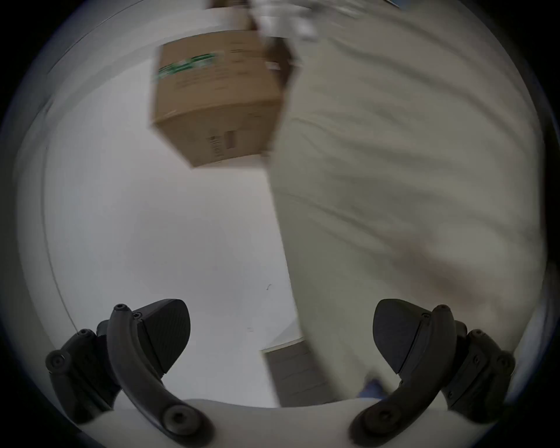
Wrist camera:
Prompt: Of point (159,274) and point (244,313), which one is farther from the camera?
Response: That would be point (244,313).

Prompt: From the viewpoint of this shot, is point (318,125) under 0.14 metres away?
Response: No

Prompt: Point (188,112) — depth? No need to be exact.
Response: Close to 0.42 metres.

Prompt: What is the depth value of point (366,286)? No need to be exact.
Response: I'd say 0.33 metres.

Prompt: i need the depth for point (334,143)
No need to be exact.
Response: 0.28 metres from the camera.

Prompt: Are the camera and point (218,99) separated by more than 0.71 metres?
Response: No

